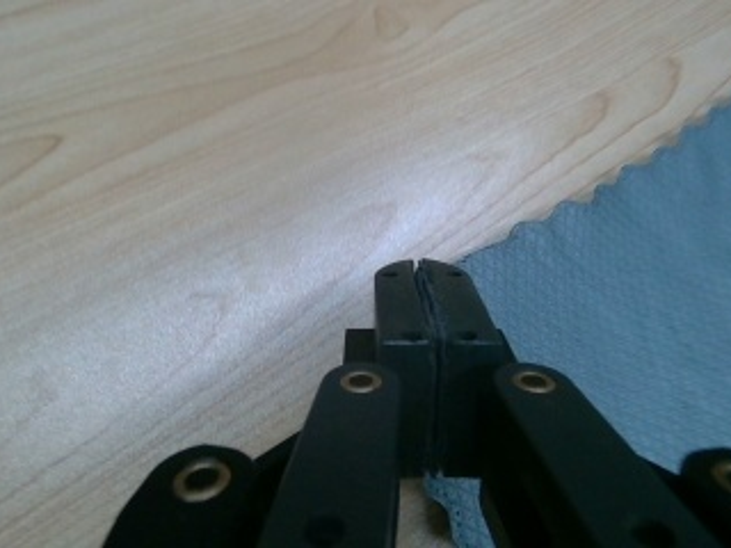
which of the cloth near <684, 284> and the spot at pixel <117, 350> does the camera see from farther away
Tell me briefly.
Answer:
Looks like the cloth near <684, 284>.
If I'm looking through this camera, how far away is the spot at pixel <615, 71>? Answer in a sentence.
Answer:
That's 6.4 inches.
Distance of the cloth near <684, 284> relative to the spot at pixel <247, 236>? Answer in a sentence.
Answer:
That's roughly 4.7 inches.
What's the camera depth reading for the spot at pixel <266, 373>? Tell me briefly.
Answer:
Around 4.5 inches.
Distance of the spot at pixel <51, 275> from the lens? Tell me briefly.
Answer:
Depth: 4.7 inches.
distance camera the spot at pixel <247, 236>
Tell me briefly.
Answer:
Somewhere near 5.0 inches.
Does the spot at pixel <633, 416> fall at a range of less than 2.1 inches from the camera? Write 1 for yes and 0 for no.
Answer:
0
